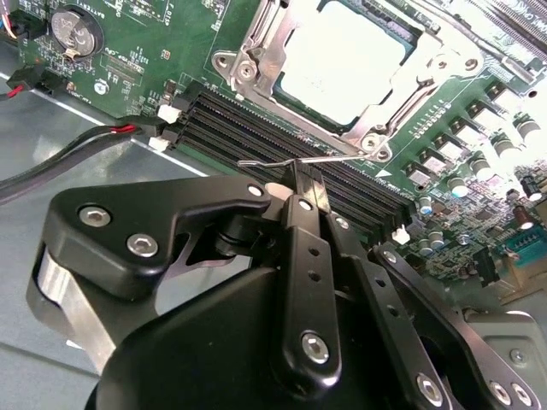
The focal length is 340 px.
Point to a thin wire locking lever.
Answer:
(342, 158)

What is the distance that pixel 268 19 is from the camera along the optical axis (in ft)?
0.451

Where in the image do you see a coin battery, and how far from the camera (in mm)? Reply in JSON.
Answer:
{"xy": [73, 33], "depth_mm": 155}

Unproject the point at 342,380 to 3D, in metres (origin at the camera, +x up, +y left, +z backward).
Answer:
(-0.036, -0.014, -0.068)

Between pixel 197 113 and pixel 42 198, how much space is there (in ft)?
0.267

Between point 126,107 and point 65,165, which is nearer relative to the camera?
point 65,165

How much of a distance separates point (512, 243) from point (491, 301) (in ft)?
0.126

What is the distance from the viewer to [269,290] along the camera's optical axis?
0.082 metres

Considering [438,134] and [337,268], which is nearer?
[337,268]

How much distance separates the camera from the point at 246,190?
0.113m

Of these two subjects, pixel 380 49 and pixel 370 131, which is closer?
pixel 380 49

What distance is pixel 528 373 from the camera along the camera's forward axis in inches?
6.40

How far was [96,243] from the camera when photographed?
6.7cm

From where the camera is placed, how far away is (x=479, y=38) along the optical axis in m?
0.134

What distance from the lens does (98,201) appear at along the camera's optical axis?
77 mm

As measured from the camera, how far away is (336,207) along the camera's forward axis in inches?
8.16

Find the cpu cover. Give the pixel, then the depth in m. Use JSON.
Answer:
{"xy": [256, 64], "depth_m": 0.151}

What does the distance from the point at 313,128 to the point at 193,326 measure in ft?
0.421

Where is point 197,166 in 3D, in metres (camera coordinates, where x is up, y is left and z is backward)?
(0.022, 0.044, -0.201)

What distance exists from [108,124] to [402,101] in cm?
15.6
